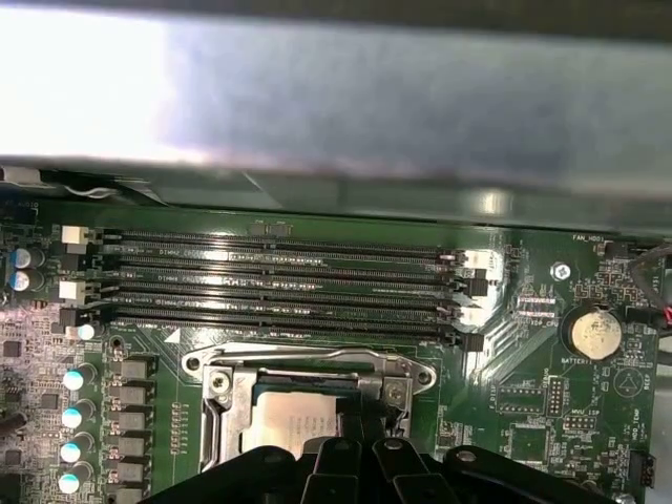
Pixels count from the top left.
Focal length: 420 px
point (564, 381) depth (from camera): 172 mm.
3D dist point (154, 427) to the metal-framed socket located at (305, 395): 66 mm.
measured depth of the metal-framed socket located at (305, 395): 164 mm.
